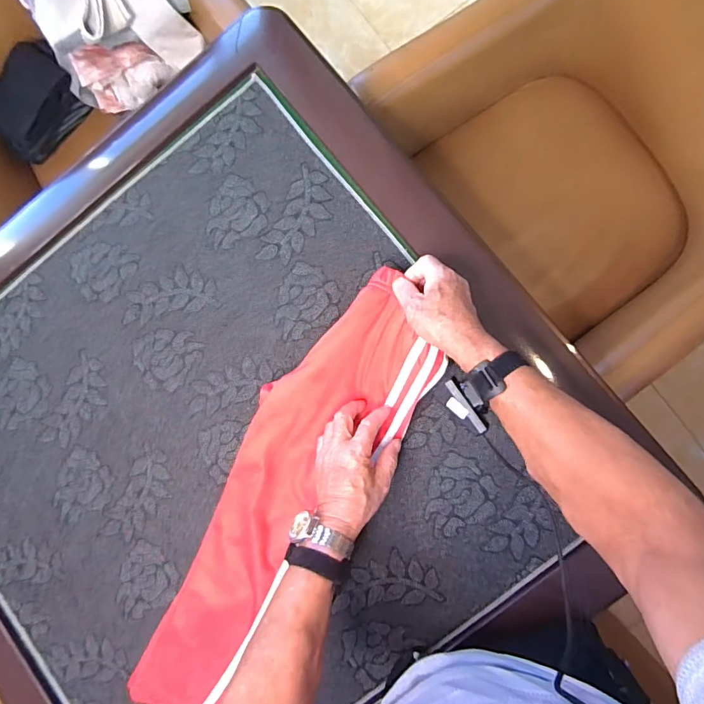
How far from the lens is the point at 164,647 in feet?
1.945

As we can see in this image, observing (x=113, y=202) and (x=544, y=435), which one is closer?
(x=544, y=435)

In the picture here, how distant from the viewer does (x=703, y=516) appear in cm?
32.1

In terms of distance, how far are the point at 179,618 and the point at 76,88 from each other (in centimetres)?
108.3

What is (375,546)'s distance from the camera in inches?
22.88

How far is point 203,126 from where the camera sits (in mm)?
662

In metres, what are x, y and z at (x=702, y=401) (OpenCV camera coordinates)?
(0.983, 0.140, 1.234)

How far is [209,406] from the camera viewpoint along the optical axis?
630 millimetres

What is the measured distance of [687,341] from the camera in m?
0.683

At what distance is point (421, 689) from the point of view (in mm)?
391

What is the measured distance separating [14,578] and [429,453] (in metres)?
0.632

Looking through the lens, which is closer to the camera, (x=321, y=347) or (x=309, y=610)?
(x=309, y=610)

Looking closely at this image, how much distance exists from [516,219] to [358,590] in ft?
2.353

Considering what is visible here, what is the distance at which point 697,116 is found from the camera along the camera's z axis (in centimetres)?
75.6

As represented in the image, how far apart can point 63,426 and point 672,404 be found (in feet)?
4.848

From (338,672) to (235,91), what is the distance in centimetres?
83.1

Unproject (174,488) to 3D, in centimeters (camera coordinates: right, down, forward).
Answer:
(-25.2, 19.5, 62.1)

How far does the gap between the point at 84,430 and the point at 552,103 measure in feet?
3.414

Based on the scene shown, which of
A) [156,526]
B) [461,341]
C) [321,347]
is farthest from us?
[156,526]

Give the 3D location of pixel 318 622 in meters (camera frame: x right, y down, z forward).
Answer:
(-0.033, 0.272, 0.434)

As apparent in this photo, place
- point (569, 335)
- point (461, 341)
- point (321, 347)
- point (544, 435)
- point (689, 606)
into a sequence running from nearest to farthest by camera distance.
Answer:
1. point (689, 606)
2. point (544, 435)
3. point (461, 341)
4. point (321, 347)
5. point (569, 335)

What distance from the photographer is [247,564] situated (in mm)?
579

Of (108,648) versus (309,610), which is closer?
(309,610)
